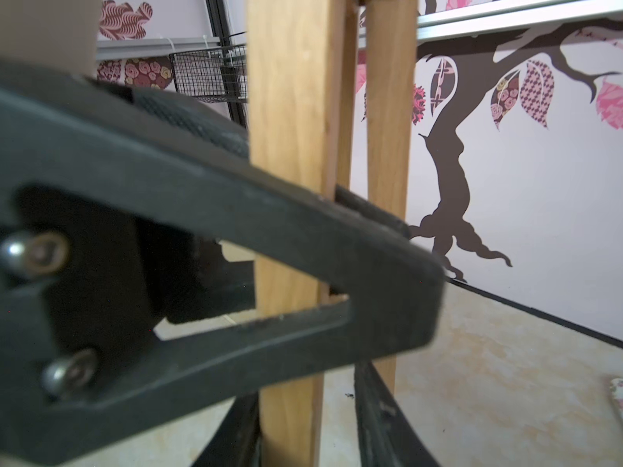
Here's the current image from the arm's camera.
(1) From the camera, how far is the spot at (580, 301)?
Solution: 17.5 inches
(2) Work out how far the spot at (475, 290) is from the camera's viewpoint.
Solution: 21.1 inches
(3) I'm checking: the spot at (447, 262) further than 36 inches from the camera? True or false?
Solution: false
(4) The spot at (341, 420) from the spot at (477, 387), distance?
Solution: 7.7 inches
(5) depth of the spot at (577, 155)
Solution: 14.8 inches
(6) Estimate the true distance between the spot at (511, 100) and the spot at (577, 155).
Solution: 4.7 inches
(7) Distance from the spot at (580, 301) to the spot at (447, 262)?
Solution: 8.2 inches
